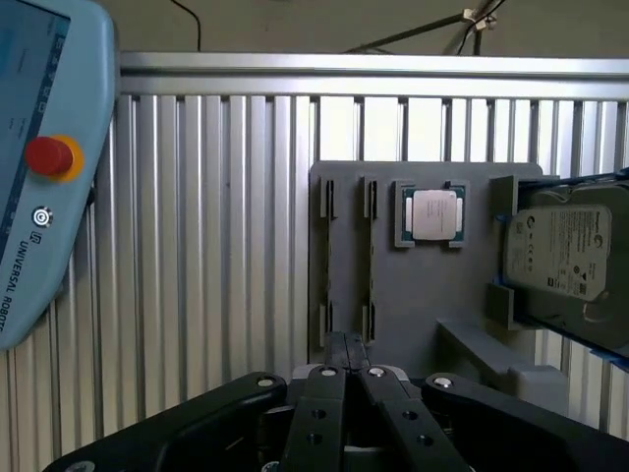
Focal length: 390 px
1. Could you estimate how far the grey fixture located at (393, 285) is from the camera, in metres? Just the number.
0.350
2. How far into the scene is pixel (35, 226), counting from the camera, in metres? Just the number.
0.312
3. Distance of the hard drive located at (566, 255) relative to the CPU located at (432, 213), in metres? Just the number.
0.106
